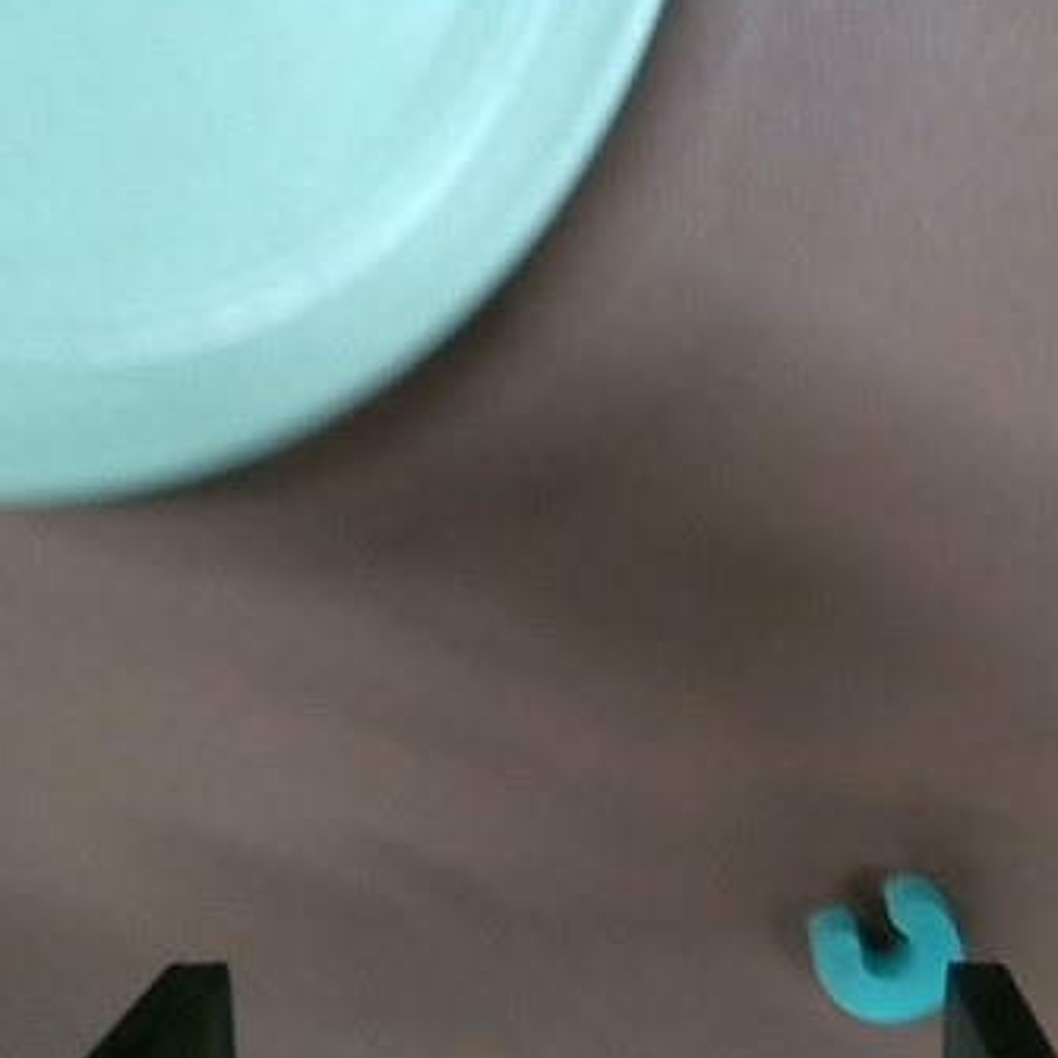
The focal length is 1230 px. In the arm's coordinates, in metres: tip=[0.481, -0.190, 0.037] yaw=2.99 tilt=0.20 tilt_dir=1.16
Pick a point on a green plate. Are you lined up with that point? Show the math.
Green plate: at (105, 102)
Where the gripper would land: (619, 822)
Gap right in the image ≈ -0.070 m
Gap up in the image ≈ 0.117 m
Image right, in the arm's axes = (cos(yaw), sin(yaw)) = (cos(2.99), sin(2.99)) = (-0.989, 0.151)
Image up, in the arm's axes = (-sin(yaw), cos(yaw)) = (-0.151, -0.989)
Move = gap right × image right + gap up × image up = -0.070 × (-0.989, 0.151) + 0.117 × (-0.151, -0.989) = (0.052, -0.126) m
New position = tip + move = (0.481, -0.190) + (0.052, -0.126) = (0.533, -0.316) m
Distance to move = √(0.052² + (-0.126)²) = 0.136 m
Lined up (within 0.02 m)? 0.136 ≥ 0.02, so no
